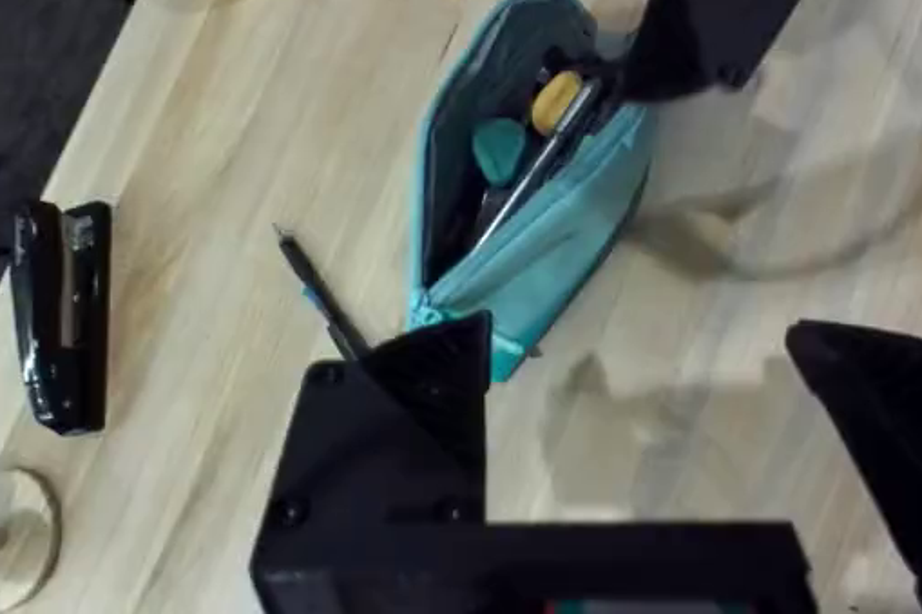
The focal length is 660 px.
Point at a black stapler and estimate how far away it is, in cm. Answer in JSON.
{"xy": [58, 270], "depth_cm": 49.6}
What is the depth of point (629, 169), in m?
0.340
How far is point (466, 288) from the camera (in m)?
0.328
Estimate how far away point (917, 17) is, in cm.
37.7
